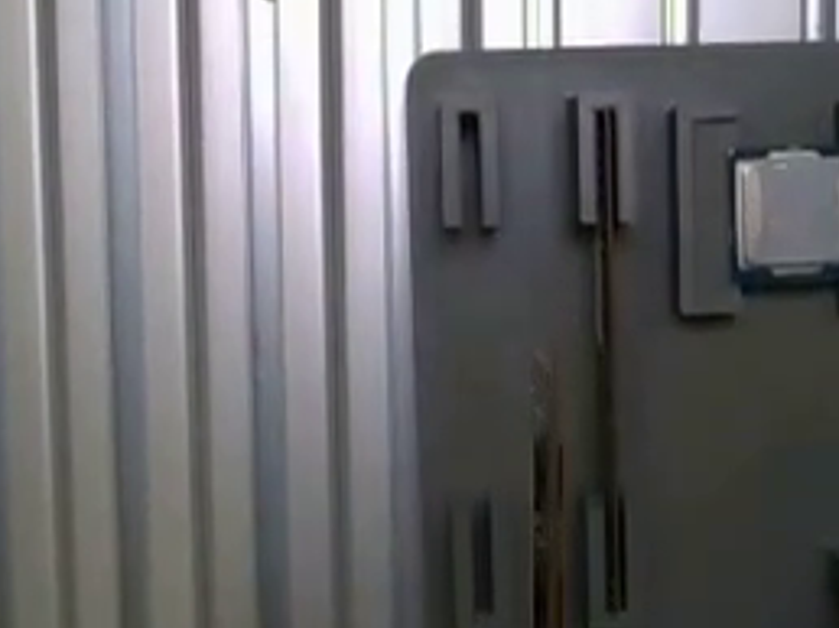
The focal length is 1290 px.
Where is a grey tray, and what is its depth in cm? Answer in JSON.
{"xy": [713, 444], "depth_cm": 35.8}
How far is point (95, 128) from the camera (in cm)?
35.8
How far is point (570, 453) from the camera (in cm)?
35.8
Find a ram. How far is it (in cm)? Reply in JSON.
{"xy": [544, 505], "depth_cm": 35.7}
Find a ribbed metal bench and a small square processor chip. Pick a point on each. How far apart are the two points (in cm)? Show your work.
Ribbed metal bench: pixel (60, 213), depth ≈ 36.0 cm
Small square processor chip: pixel (798, 213), depth ≈ 34.3 cm
Offset across the image ≈ 20.2 cm
Depth offset = 36.0 - 34.3 = 1.7 cm
Straight-line distance = √(offset across the image² + depth offset²) = √(20.2² + 1.7²) = 20.3 cm
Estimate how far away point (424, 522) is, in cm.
36.2
